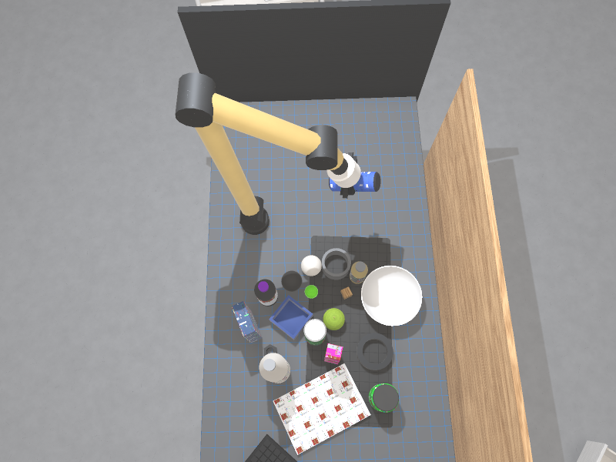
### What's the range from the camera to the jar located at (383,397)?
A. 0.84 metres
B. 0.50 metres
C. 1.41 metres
C

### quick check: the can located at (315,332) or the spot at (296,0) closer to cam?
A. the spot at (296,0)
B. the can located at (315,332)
B

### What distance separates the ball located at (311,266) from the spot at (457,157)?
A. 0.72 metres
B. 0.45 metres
A

